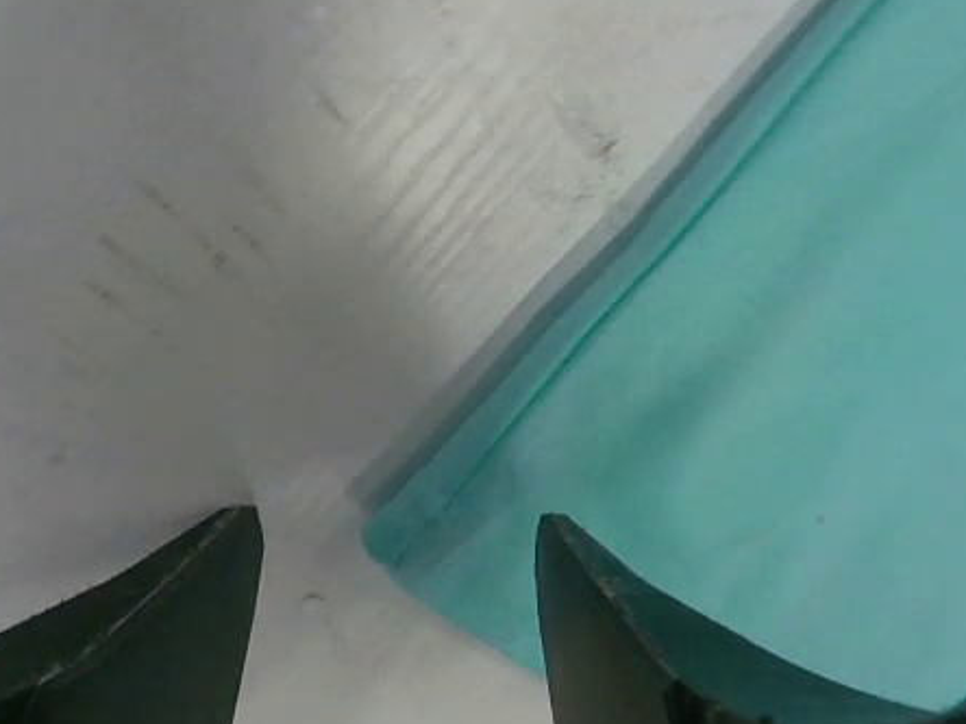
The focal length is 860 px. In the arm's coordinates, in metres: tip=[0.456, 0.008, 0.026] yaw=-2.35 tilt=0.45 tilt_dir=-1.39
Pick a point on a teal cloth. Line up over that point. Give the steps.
Teal cloth: at (827, 403)
Spot straight below the gripper: (377, 497)
Error right in the picture ≈ 0.098 m
Error up in the picture ≈ 0.005 m
Picture right, in the arm's axes = (cos(yaw), sin(yaw)) = (cos(-2.35), sin(-2.35)) = (-0.703, -0.711)
Picture up, in the arm's axes = (-sin(yaw), cos(yaw)) = (0.711, -0.703)
Move = error right × picture right + error up × picture up = 0.098 × (-0.703, -0.711) + 0.005 × (0.711, -0.703) = (-0.065, -0.073) m
Goal = tip + move = (0.456, 0.008) + (-0.065, -0.073) = (0.391, -0.065) m
Distance to move = √((-0.065)² + (-0.073)²) = 0.098 m
Lined up to begin with (within 0.02 m)? 0.098 ≥ 0.02, so no
